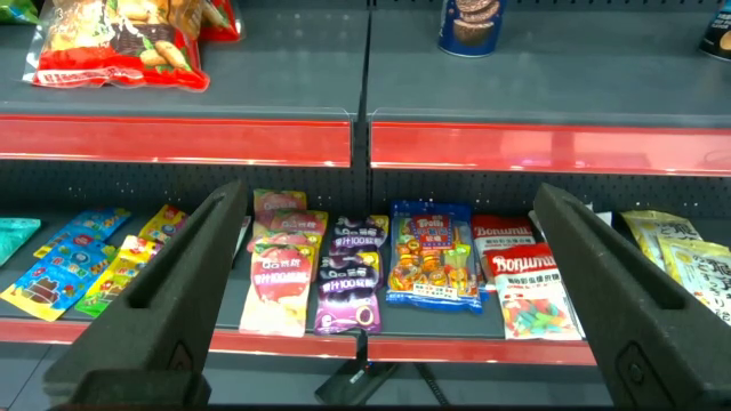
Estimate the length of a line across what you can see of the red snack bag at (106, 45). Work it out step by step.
Physical size: about 15.6 cm
Edge pixels: (40, 45), (197, 45)
Apparent size = 197 - 40 = 157 px
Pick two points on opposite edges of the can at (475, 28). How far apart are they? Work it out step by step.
Physical size: about 6.1 cm
Edge pixels: (441, 28), (499, 28)
Apparent size = 499 - 441 = 58 px
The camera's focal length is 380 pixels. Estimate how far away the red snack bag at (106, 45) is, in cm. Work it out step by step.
Depth = focal length * physical size / apparent size = 380 * 15.6 / 157 = 37.8 cm
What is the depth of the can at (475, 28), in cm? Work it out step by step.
Depth = focal length * physical size / apparent size = 380 * 6.1 / 58 = 40.0 cm
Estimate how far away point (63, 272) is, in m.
0.667
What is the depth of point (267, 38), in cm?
45.5
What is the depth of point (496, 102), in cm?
33.9
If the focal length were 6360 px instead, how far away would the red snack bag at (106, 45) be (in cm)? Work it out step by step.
Depth = focal length * physical size / apparent size = 6360 * 15.6 / 157 = 631.9 cm
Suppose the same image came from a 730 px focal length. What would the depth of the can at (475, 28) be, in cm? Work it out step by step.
Depth = focal length * physical size / apparent size = 730 * 6.1 / 58 = 76.8 cm
